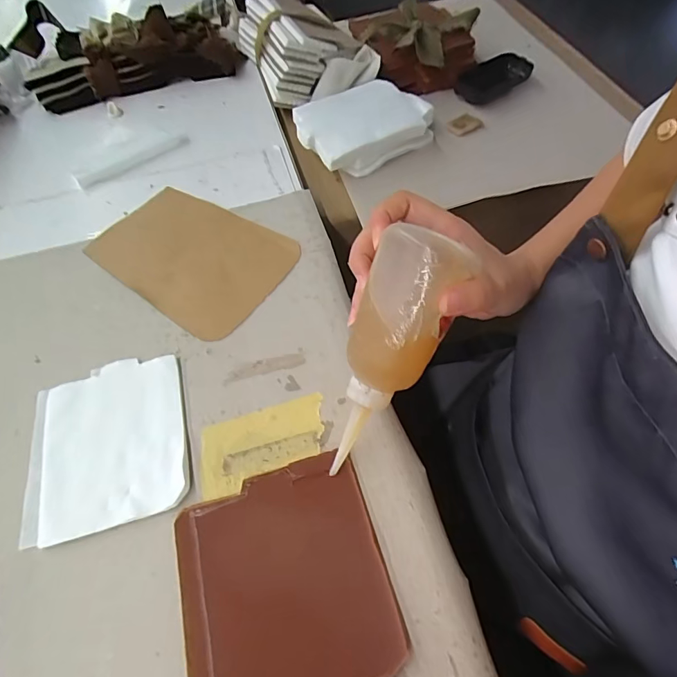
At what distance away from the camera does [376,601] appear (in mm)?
267

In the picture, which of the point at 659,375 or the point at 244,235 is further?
the point at 244,235

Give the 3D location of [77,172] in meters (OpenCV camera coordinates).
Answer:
(-0.300, -0.190, 0.505)

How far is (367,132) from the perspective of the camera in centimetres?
50.0

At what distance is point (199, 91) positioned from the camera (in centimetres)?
60.0

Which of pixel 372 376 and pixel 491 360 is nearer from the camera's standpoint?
pixel 372 376

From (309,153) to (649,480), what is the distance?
18.08 inches

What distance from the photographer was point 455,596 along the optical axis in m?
0.27

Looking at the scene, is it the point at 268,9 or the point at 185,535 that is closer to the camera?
the point at 185,535

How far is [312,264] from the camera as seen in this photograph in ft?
1.39

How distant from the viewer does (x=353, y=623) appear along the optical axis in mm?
261

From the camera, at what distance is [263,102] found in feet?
1.88

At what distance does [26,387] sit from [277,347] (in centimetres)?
21.4

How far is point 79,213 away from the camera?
0.48 meters

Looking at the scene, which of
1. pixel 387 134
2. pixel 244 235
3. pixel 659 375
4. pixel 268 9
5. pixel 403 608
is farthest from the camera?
pixel 268 9

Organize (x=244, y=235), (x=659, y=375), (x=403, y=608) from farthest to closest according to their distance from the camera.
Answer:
(x=244, y=235) → (x=403, y=608) → (x=659, y=375)

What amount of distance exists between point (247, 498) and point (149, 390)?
0.13 m

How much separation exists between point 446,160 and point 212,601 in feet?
1.75

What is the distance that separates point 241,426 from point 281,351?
0.234 feet

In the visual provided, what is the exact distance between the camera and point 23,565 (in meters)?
0.29

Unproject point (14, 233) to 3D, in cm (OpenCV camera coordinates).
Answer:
(-34.3, -11.1, 46.3)

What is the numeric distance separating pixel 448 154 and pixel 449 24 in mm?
189

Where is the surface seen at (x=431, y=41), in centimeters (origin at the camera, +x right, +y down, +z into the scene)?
(12.1, -38.7, 58.5)
